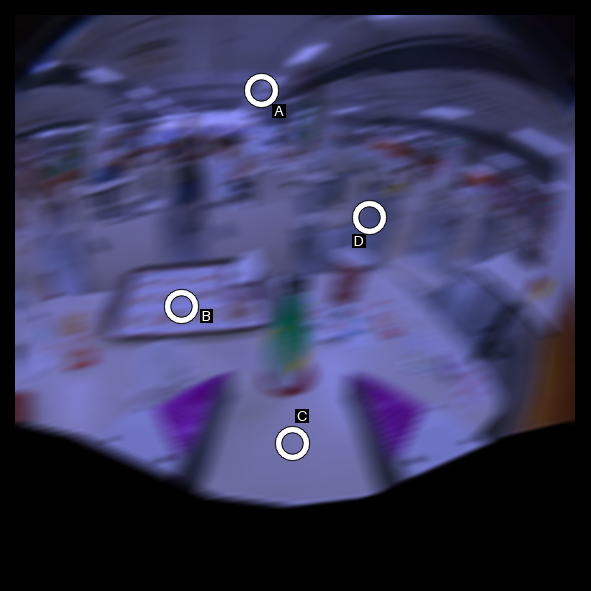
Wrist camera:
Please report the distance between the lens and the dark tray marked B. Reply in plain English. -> It's 0.52 metres away.
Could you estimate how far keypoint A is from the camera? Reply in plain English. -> The camera is 4.78 metres from keypoint A.
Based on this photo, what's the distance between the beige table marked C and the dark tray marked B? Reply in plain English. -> Roughly 0.39 metres in a straight line.
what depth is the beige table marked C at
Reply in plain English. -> The camera is 0.31 metres from the beige table marked C.
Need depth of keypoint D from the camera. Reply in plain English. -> 3.90 metres, roughly.
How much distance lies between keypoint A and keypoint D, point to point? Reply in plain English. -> Best guess: 4.91 metres.
